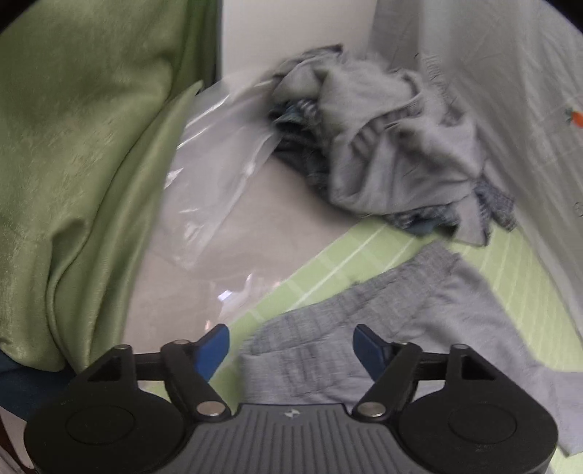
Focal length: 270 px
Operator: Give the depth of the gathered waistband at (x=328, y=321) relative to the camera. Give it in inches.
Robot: 9.5 in
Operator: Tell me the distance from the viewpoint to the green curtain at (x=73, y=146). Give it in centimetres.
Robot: 21.8 cm
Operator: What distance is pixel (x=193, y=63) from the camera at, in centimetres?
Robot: 30.5 cm
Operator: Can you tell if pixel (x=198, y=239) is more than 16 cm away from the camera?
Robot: Yes
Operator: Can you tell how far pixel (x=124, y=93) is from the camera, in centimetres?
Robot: 25.0 cm
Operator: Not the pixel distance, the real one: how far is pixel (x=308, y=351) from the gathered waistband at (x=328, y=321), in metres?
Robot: 0.039 m
